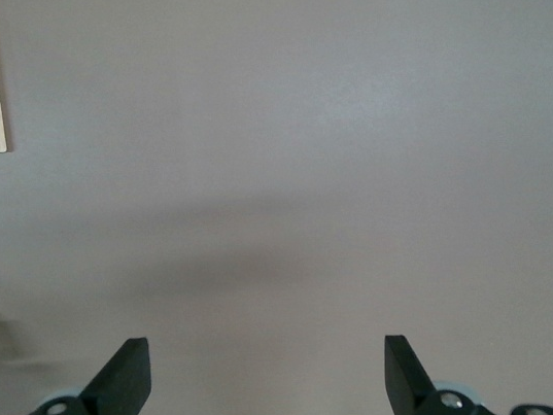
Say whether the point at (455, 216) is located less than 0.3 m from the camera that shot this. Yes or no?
no

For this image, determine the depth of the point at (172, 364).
0.634 m

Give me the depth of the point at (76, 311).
0.629 m

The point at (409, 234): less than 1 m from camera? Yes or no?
yes

